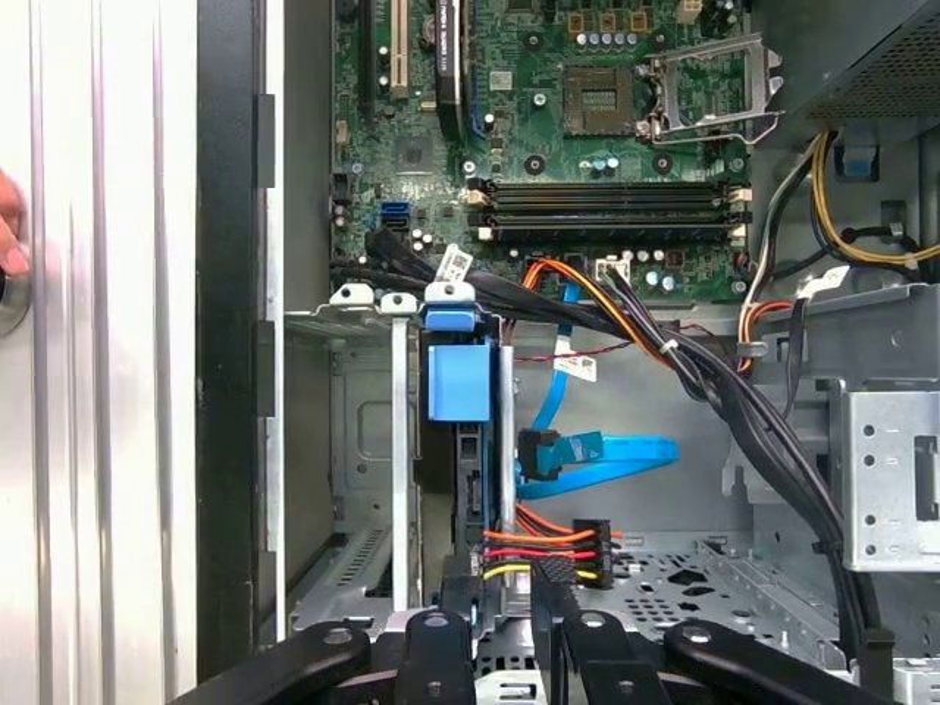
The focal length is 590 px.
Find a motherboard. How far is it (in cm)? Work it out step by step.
Location: (494, 138)
Edges: (334, 152), (746, 152)
Apparent span = 746 - 334 = 412 px
Actual span ≈ 24.6 cm
Depth = focal length × actual span / apparent span = 590 × 24.6 / 412 = 35.2 cm
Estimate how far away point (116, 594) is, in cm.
37.0
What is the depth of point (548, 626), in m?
0.120
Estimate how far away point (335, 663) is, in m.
0.099
